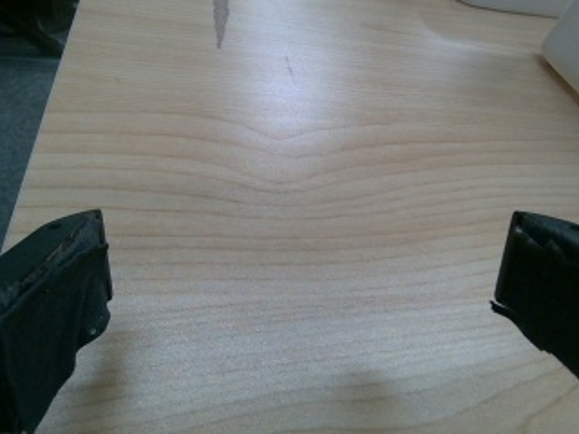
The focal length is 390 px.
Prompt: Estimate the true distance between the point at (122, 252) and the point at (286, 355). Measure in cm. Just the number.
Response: 5.6

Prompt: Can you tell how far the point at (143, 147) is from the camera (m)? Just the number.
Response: 0.140

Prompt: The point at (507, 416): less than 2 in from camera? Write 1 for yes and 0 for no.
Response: 0

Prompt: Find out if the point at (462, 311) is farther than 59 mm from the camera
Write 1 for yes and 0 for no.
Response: 1

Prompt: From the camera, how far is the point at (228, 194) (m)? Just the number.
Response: 0.136

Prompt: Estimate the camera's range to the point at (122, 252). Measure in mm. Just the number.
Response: 113

